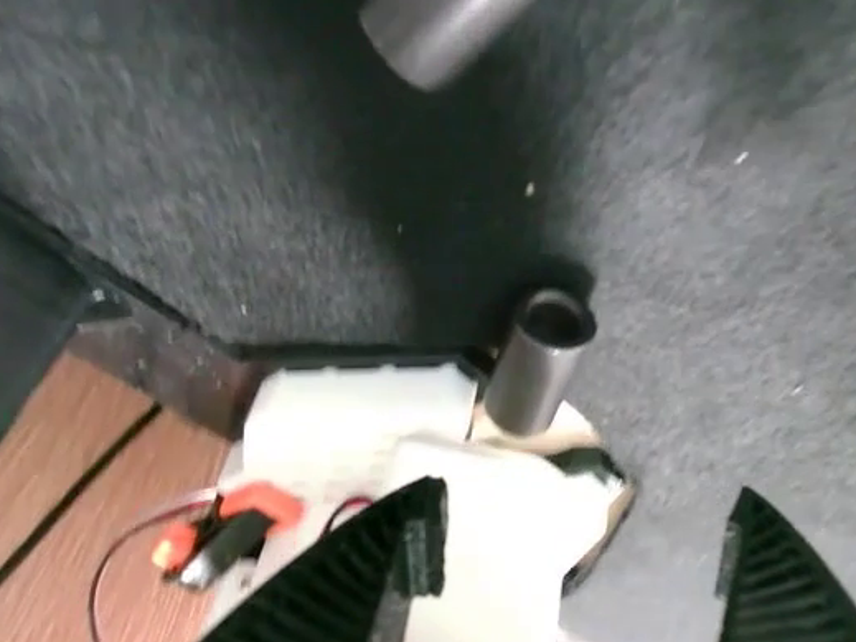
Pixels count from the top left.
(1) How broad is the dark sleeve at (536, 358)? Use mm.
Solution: 16 mm
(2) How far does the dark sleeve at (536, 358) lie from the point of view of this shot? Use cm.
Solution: 15.5 cm
